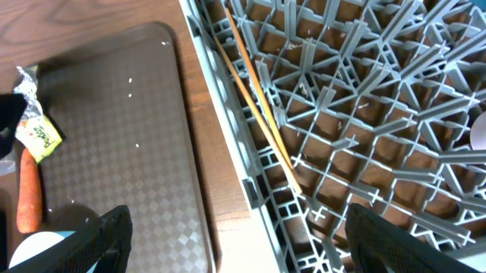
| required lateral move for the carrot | left |
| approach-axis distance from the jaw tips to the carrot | 8 inches |
